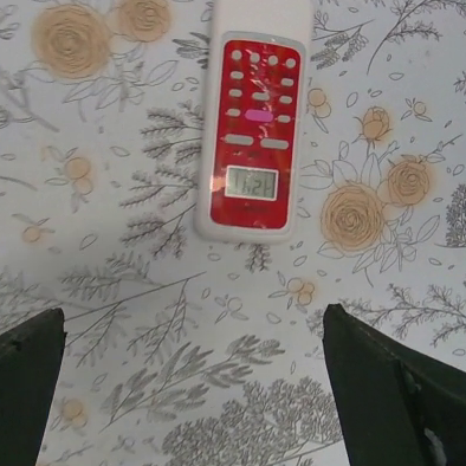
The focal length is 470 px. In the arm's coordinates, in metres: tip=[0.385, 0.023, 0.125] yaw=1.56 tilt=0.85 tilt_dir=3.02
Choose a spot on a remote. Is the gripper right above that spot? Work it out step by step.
Remote: pixel (261, 30)
Going straight down, the gripper lands at: (170, 290)
Gap right in the image ≈ 0.046 m
Gap up in the image ≈ 0.136 m
Image right, in the arm's axes = (cos(yaw), sin(yaw)) = (cos(1.56), sin(1.56)) = (0.011, 1.000)
Image up, in the arm's axes = (-sin(yaw), cos(yaw)) = (-1.000, 0.011)
Move = gap right * image right + gap up * image up = 0.046 * (0.011, 1.000) + 0.136 * (-1.000, 0.011) = (-0.135, 0.047) m
Target = tip + move = (0.385, 0.023) + (-0.135, 0.047) = (0.250, 0.070) m
Distance to move = sqrt((-0.135)^2 + 0.047^2) = 0.143 m
Lined up (within 0.02 m)? 0.143 >= 0.02, so no
